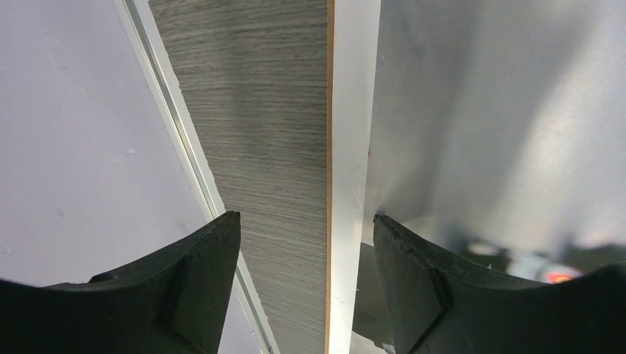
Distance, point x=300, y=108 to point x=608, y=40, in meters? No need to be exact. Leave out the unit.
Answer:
0.10
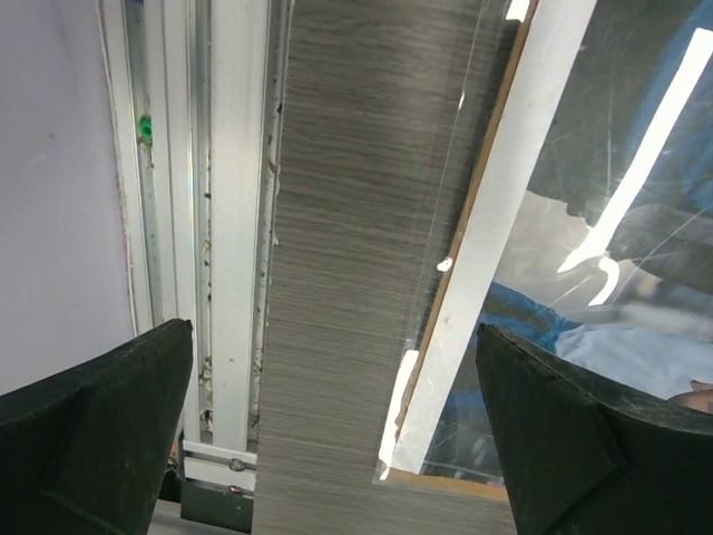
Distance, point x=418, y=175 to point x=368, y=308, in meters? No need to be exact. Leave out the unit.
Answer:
0.06
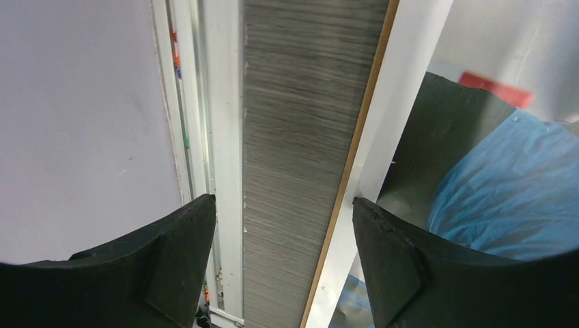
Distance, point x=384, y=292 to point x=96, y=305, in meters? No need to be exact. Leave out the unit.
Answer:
0.09
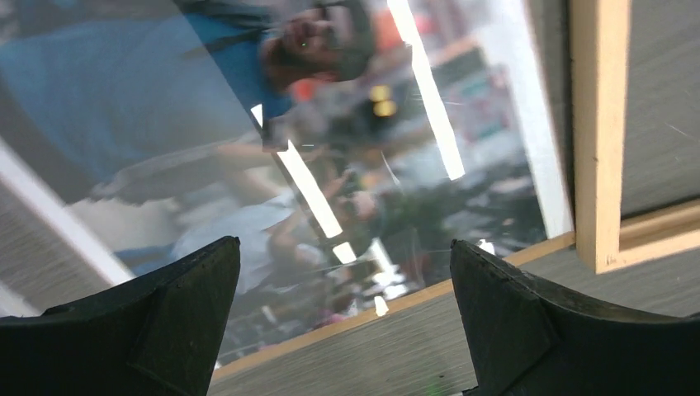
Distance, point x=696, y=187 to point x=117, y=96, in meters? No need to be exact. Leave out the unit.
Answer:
0.36
